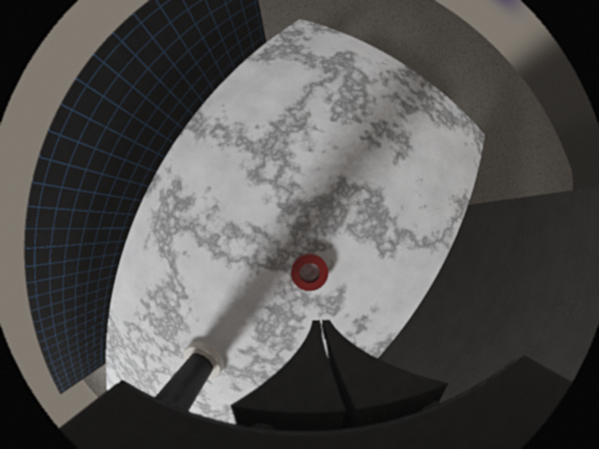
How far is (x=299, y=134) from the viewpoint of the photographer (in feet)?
1.038

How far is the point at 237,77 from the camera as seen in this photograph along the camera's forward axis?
1.047ft

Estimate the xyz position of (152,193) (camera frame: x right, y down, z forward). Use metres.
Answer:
(-0.301, -0.064, 0.318)

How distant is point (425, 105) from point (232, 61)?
0.559 meters

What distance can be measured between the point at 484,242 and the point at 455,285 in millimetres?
184

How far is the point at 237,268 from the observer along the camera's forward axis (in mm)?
315

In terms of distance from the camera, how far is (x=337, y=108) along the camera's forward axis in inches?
12.46

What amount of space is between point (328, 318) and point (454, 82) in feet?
6.963

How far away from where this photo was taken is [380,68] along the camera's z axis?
0.317 meters

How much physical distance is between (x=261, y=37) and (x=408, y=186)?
662 mm

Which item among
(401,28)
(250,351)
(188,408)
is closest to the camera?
(188,408)

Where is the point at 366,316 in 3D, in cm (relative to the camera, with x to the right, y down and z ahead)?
(12.0, 16.6, 31.2)

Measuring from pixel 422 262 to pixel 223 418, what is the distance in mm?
626

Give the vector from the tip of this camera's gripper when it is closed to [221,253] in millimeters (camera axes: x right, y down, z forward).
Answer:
(-146, -5, 217)

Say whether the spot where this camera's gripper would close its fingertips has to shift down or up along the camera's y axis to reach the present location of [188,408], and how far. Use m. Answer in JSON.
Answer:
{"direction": "down", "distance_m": 0.225}

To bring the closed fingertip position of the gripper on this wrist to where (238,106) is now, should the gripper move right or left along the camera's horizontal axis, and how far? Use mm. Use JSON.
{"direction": "left", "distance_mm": 130}

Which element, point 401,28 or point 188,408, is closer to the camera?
point 188,408

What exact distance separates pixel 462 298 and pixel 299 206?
0.599 m

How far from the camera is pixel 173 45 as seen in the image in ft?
0.786

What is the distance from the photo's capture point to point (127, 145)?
0.319 meters

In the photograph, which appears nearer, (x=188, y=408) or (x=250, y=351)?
(x=188, y=408)

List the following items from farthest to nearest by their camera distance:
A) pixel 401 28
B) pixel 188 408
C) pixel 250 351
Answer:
pixel 401 28 > pixel 250 351 > pixel 188 408

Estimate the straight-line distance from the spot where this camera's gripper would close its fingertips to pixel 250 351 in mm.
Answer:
305

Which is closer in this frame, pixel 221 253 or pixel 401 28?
pixel 221 253

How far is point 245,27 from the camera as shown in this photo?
0.355 m

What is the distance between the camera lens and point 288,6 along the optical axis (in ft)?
3.503

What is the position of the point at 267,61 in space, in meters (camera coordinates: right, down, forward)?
(-0.070, -0.356, 0.319)
